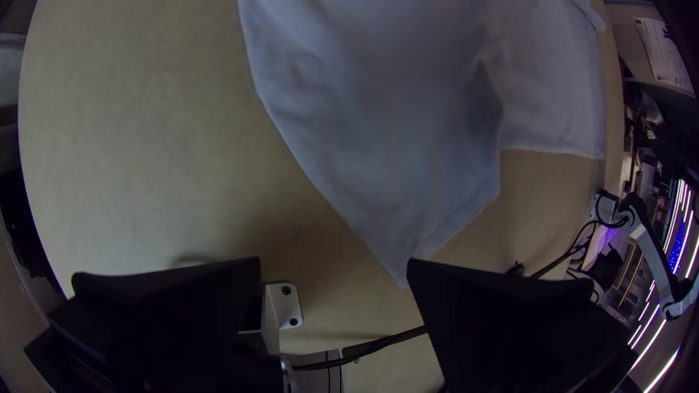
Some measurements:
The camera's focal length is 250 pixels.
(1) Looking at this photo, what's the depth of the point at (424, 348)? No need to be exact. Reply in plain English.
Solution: That's 11 inches.
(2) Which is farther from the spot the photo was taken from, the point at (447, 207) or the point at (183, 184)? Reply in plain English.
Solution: The point at (447, 207), by depth.
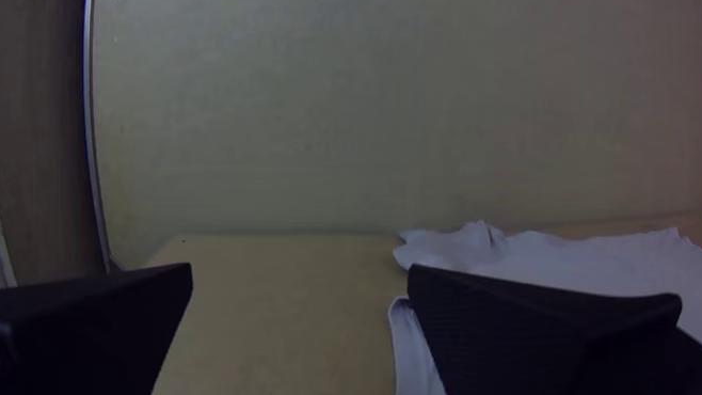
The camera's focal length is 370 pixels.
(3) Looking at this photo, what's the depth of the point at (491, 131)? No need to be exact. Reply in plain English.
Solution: That's 22 inches.
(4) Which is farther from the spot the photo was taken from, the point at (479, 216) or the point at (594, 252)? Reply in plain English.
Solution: The point at (479, 216), by depth.
